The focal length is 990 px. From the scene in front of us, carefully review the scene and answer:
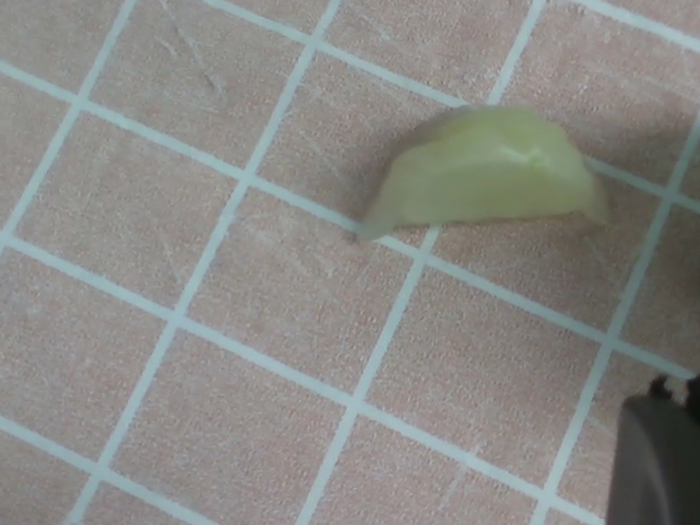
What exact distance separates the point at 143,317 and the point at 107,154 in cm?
4.3

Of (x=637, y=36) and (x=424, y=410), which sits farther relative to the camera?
(x=637, y=36)

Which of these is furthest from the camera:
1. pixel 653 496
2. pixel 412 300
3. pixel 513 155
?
pixel 412 300

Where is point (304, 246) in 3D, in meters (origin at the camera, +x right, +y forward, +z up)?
(-0.011, 0.245, 0.004)

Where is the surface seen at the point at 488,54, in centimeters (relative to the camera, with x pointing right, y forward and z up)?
(3.6, 25.7, 5.4)

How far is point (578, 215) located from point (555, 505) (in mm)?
70

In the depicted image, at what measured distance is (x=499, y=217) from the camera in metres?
0.237

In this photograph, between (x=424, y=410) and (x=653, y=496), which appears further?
(x=424, y=410)

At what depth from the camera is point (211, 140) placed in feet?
0.822

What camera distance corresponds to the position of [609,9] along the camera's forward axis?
261 mm

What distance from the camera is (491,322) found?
0.795ft

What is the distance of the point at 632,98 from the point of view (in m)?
0.255

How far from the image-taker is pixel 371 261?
0.804 feet

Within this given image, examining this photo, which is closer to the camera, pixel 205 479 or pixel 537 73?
pixel 205 479

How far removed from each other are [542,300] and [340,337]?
50 mm

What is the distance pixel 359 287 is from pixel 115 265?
0.200 feet

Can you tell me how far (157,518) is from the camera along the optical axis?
231 millimetres

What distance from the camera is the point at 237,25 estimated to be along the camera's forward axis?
25.6 cm

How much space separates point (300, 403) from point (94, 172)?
0.078 m

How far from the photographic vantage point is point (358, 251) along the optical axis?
0.805 ft

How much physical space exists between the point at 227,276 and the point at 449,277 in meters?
0.054

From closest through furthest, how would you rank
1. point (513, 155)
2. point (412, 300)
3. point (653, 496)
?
point (653, 496) < point (513, 155) < point (412, 300)

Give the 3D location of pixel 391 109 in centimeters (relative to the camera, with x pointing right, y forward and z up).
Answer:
(1.1, 25.3, 3.9)
